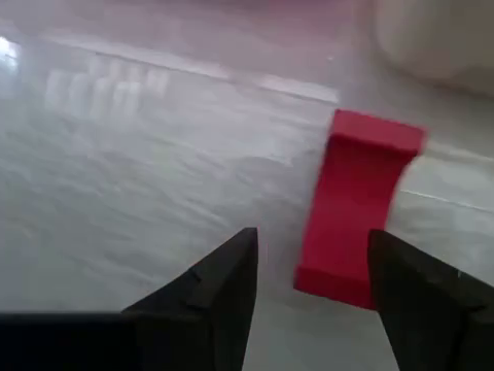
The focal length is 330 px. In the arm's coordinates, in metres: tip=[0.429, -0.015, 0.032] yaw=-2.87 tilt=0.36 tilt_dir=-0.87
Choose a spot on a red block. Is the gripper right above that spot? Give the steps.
Red block: pixel (355, 210)
Where the gripper would land: (318, 238)
Error right in the image ≈ 0.013 m
Error up in the image ≈ 0.009 m
Image right, in the arm's axes = (cos(yaw), sin(yaw)) = (cos(-2.87), sin(-2.87)) = (-0.963, -0.268)
Image up, in the arm's axes = (-sin(yaw), cos(yaw)) = (0.268, -0.963)
Move = error right * image right + error up * image up = 0.013 * (-0.963, -0.268) + 0.009 * (0.268, -0.963) = (-0.010, -0.012) m
New position = tip + move = (0.429, -0.015) + (-0.010, -0.012) = (0.419, -0.027) m
Length of the move = sqrt((-0.010)^2 + (-0.012)^2) = 0.016 m
Lined up (within 0.02 m)? 0.016 < 0.02, so yes
